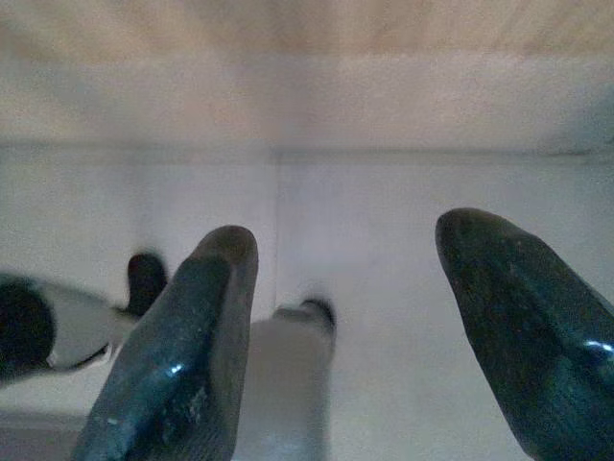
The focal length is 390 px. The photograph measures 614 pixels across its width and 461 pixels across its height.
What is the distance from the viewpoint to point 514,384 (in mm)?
68

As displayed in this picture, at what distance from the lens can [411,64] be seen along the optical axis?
0.405m

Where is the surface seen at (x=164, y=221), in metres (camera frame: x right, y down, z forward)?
(-0.247, -0.003, 0.661)

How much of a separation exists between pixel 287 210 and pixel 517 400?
58.9 centimetres

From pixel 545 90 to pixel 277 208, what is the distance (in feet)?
1.334

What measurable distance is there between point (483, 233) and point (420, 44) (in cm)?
35.4

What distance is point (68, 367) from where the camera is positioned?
0.376 metres

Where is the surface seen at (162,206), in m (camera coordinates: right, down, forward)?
(-0.252, -0.029, 0.665)

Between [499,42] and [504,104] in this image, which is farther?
[504,104]

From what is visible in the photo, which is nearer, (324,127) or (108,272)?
(324,127)

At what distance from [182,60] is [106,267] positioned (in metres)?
0.408

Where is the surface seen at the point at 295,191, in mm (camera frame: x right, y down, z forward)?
(-21, -53, 652)

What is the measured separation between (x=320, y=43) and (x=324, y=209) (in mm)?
307

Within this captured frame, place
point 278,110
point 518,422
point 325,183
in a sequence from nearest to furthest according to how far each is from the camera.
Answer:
point 518,422
point 278,110
point 325,183

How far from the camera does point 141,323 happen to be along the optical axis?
0.062 m

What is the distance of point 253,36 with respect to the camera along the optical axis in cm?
37.5

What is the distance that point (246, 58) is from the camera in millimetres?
406

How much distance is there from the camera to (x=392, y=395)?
0.596 m

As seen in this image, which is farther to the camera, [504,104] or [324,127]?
[324,127]

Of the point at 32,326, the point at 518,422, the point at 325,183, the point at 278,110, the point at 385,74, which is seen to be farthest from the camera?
the point at 325,183

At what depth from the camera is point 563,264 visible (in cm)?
6.6

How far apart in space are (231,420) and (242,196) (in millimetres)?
604

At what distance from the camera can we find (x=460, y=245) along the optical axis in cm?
8.4
